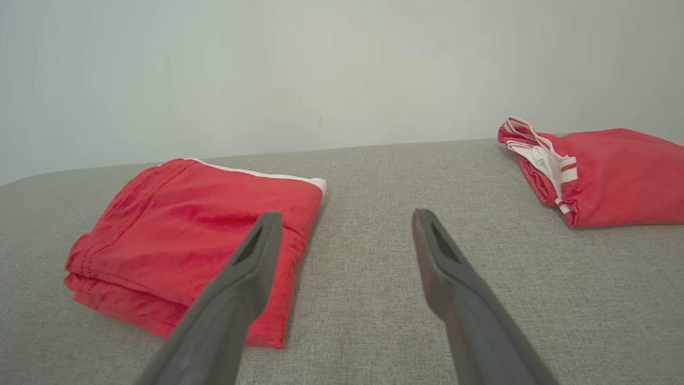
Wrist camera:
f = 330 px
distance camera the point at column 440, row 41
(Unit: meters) Approx. 0.567 meters.
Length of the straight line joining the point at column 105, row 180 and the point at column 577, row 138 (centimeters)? Approx. 60.7 centimeters.
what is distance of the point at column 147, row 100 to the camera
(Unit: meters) Approx. 0.695 meters.
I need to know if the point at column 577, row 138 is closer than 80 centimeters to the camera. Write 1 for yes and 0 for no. 1
